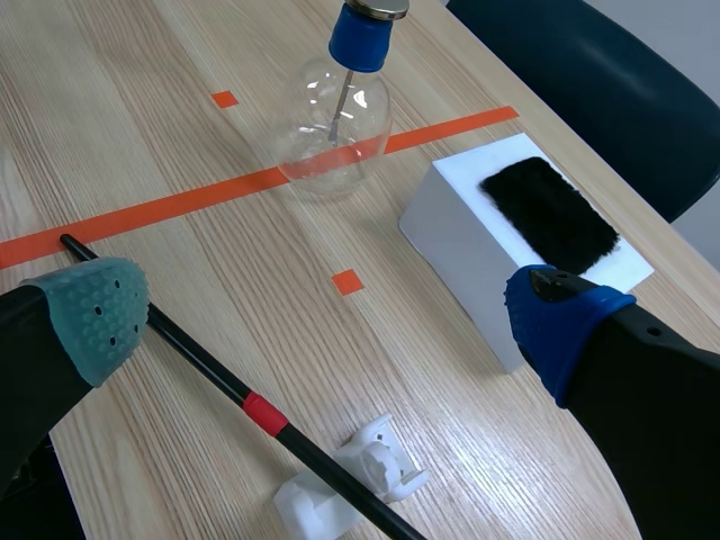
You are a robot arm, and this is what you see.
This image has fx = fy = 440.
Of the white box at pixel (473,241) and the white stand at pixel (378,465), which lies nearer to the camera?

The nearer to the camera, of the white box at pixel (473,241) and the white stand at pixel (378,465), is the white stand.

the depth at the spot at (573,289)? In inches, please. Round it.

Looking through the camera, the spot at (573,289) is about 4 inches away.

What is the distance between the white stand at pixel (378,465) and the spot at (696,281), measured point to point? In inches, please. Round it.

The white stand at pixel (378,465) and the spot at (696,281) are 17 inches apart.

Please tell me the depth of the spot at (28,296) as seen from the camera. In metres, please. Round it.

The range from the camera to the spot at (28,296) is 0.08 metres.

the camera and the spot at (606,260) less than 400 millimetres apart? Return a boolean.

true

